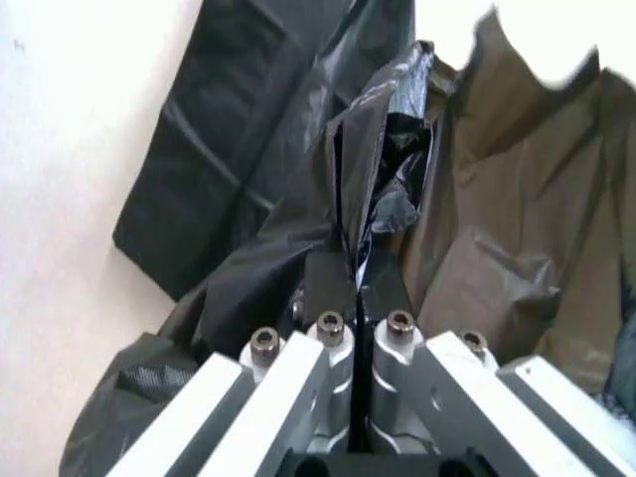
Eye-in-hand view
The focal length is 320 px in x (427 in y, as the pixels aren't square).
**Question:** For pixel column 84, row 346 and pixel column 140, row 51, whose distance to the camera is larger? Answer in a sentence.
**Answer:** Pixel column 84, row 346 is more distant.

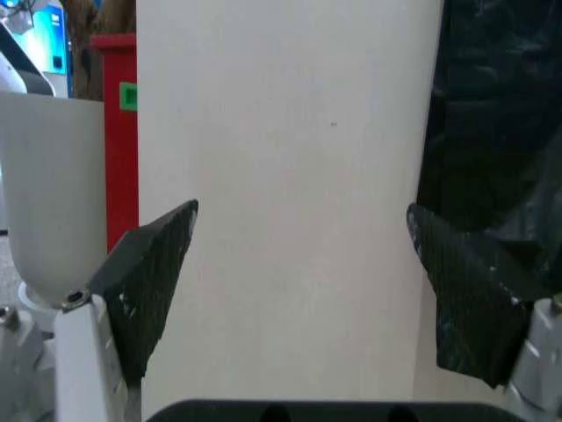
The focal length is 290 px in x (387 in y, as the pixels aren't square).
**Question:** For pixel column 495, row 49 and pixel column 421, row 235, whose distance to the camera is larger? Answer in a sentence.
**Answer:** Pixel column 495, row 49 is more distant.

